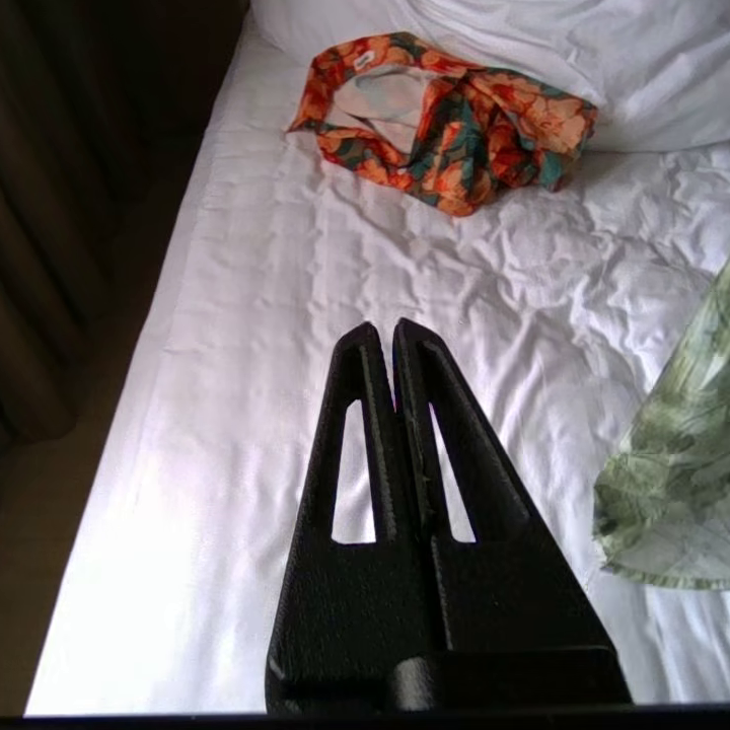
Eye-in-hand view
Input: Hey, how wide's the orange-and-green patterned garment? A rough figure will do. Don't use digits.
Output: twenty centimetres
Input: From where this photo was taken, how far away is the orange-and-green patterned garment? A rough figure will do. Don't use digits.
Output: eighty-nine centimetres
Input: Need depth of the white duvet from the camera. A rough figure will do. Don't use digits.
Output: eighty-one centimetres
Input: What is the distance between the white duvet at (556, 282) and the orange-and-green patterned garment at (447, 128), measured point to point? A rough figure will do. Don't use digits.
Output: twenty-six centimetres
